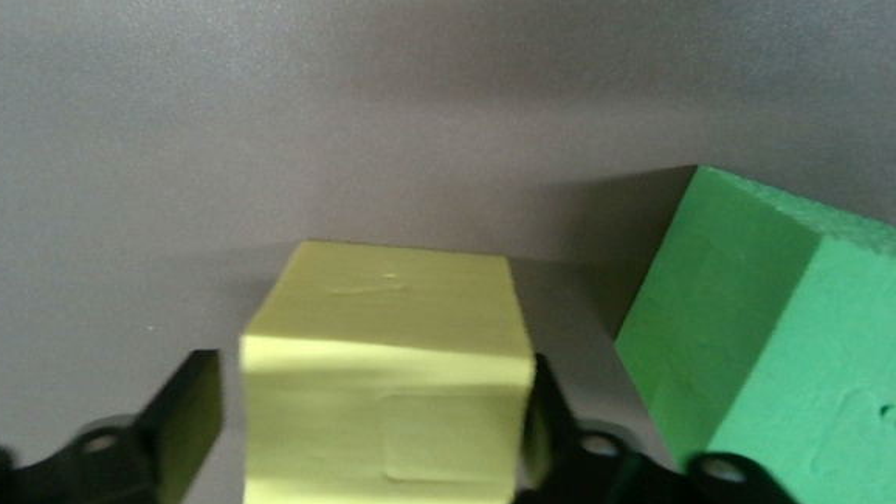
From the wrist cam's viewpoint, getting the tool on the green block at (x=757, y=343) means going up.
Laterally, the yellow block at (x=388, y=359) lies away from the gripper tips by 7 millimetres to the right.
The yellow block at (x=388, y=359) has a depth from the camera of 122 millimetres.
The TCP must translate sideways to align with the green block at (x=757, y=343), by 83 millimetres to the right.
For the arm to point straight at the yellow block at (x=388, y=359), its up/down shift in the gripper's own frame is 27 millimetres up.
